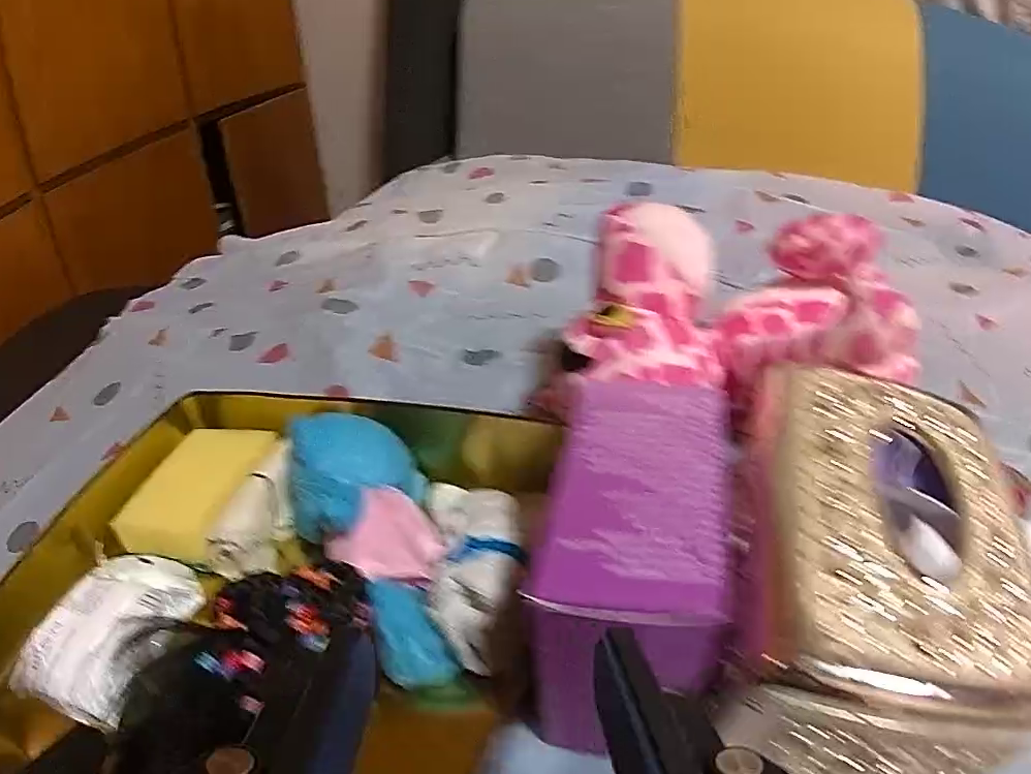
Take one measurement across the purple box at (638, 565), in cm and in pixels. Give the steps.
Physical size ≈ 6.1 cm
Opposite edges: (532, 566), (728, 565)
Size in the image = √((728 − 532)² + (566 − 565)²) = 196 px
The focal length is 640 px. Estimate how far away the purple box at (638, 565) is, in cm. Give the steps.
Distance = focal length × physical size / size in the image = 640 × 6.1 / 196 = 19.9 cm
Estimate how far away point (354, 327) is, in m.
0.500
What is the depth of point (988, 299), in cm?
48.0
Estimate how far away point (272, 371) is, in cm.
49.3
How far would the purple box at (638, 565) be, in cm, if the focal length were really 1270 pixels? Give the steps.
Distance = focal length × physical size / size in the image = 1270 × 6.1 / 196 = 39.5 cm
